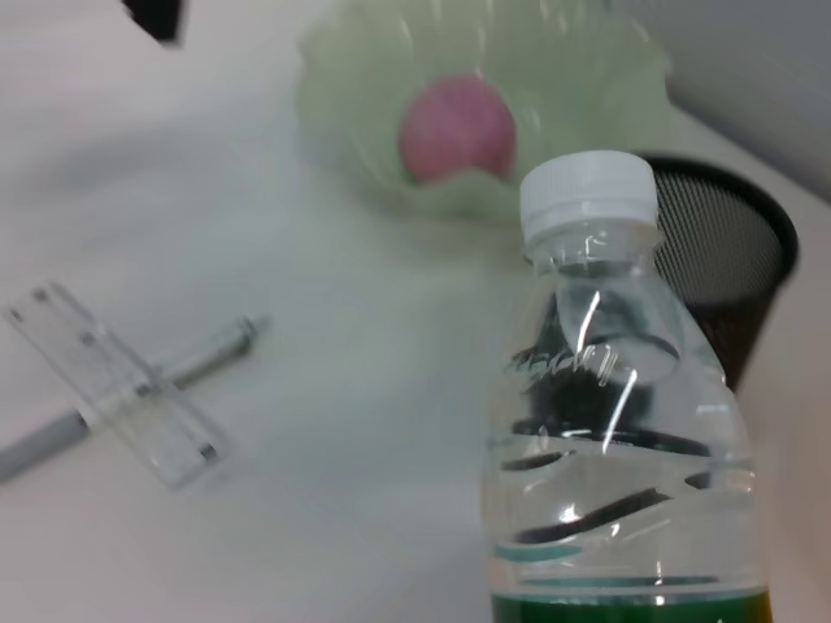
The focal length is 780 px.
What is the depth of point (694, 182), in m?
0.30
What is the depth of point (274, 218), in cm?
43.9
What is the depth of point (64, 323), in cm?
38.1
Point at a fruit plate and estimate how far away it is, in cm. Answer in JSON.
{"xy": [578, 72], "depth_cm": 50.1}
